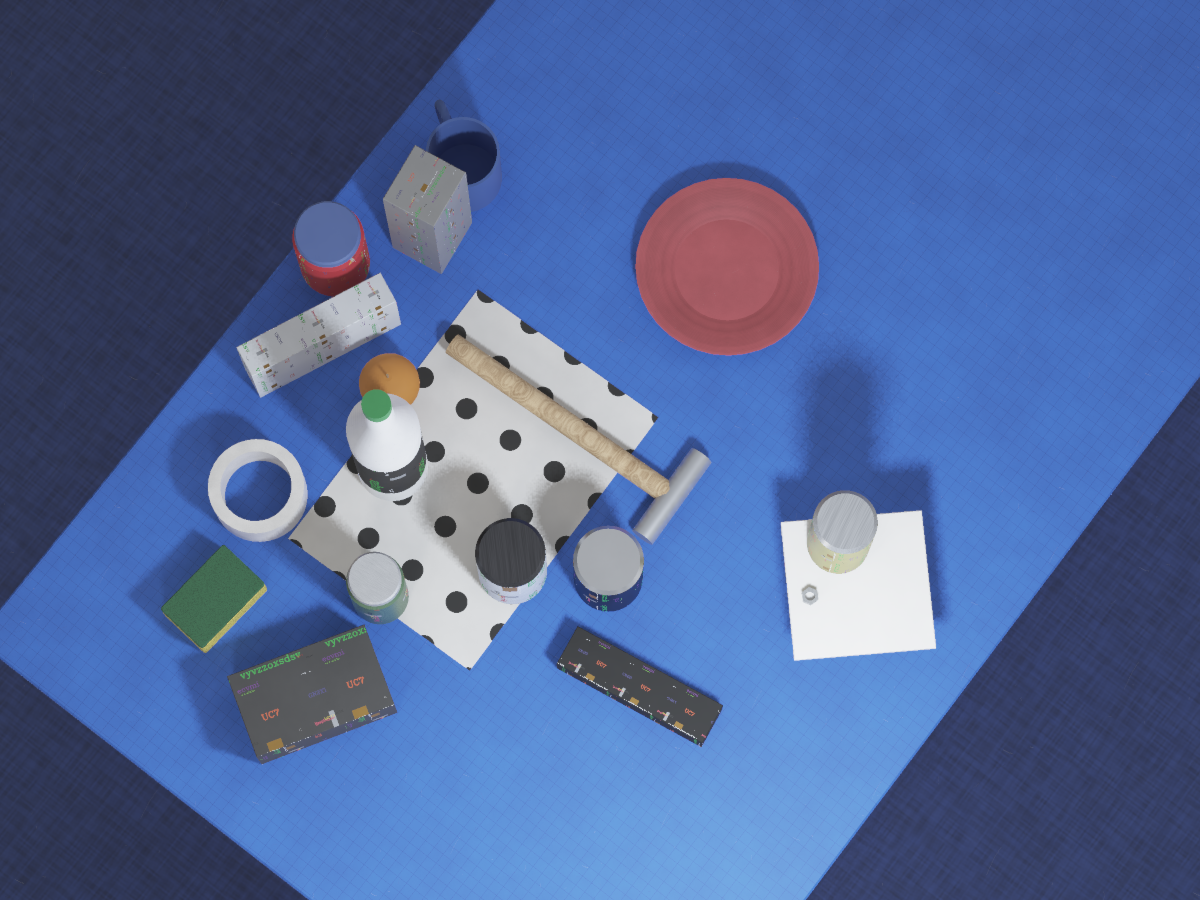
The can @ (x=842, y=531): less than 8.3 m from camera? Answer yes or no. yes
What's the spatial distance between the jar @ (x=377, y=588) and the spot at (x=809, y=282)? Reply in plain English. Between the jar @ (x=377, y=588) and the spot at (x=809, y=282), the distance is 0.59 m.
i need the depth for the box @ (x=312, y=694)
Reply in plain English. The camera sees the box @ (x=312, y=694) at a depth of 3.81 m.
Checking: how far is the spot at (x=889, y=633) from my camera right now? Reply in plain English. From the lens, the spot at (x=889, y=633) is about 3.79 m away.
